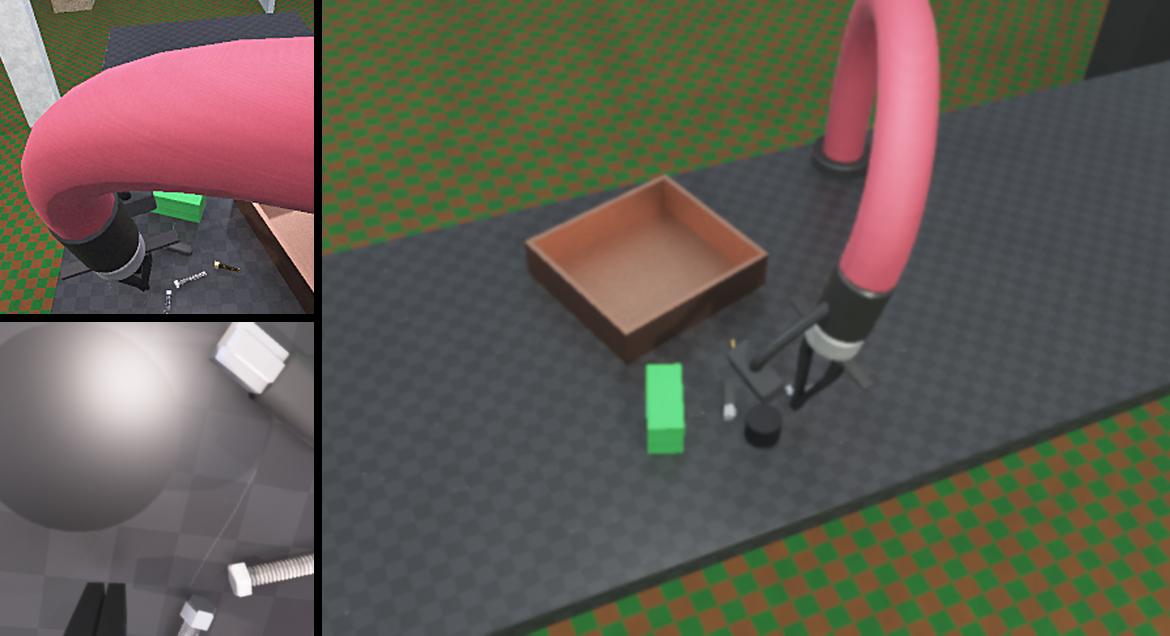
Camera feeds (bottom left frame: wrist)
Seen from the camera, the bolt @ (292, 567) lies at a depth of 10.6 cm.
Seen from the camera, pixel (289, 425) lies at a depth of 9.0 cm.
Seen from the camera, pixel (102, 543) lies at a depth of 10.3 cm.
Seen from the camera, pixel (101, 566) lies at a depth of 10.5 cm.
